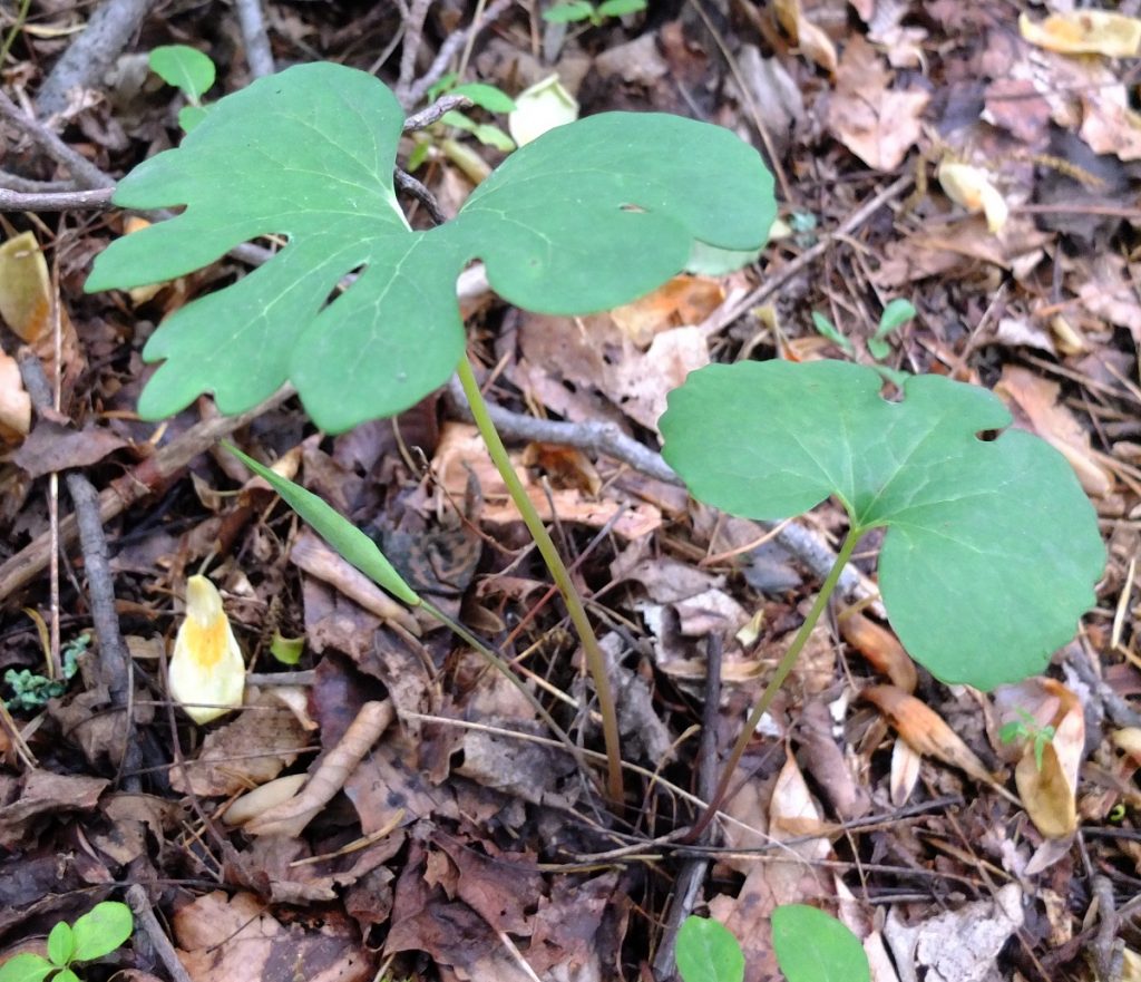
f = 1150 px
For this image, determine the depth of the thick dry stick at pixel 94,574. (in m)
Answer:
~0.368 meters
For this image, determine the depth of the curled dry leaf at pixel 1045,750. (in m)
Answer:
~0.384 meters
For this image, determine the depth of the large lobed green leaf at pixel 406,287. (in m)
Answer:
~0.250 meters
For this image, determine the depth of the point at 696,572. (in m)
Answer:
~0.411 meters
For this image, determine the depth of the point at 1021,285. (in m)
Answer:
~0.527 meters
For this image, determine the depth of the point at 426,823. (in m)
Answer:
~0.346 meters
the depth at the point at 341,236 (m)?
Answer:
~0.266 meters
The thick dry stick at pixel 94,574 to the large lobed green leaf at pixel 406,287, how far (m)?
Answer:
~0.180 meters
